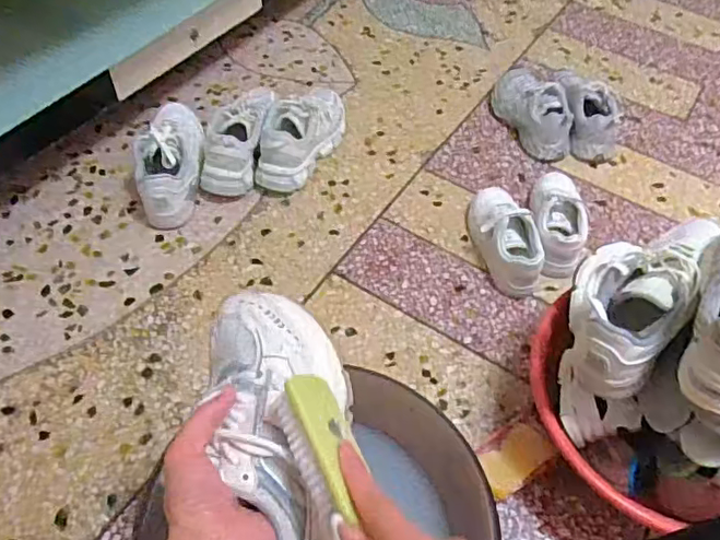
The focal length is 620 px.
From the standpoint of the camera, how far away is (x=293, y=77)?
1.440 m

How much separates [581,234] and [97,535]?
33.92 inches

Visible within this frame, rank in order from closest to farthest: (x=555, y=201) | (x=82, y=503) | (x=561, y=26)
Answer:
(x=82, y=503)
(x=555, y=201)
(x=561, y=26)

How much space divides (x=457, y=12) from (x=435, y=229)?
2.584ft

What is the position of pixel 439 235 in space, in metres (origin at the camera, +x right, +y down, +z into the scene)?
(0.146, -0.063, 1.126)

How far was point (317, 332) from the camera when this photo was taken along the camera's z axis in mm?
497

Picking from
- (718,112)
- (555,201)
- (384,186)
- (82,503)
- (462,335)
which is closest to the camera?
(82,503)

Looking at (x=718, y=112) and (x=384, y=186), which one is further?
(x=718, y=112)

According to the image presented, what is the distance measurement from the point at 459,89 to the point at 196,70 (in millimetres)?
608

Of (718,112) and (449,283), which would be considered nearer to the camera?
(449,283)

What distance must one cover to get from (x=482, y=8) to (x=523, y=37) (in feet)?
0.550

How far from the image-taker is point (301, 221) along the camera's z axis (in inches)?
45.09

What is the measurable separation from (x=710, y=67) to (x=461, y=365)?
108.6cm

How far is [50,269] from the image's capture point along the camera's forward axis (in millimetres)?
1105

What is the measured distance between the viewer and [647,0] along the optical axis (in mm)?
1698

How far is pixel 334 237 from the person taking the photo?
44.28 inches

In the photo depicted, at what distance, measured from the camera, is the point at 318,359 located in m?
0.483

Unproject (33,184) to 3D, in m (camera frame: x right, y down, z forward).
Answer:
(-0.668, -0.175, 1.259)

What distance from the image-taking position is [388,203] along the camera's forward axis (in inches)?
46.16

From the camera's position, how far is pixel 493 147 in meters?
1.281

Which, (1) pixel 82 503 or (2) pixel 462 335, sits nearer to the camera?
(1) pixel 82 503

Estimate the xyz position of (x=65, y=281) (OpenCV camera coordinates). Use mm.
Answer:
(-519, 20, 1083)

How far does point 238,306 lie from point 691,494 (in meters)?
0.608
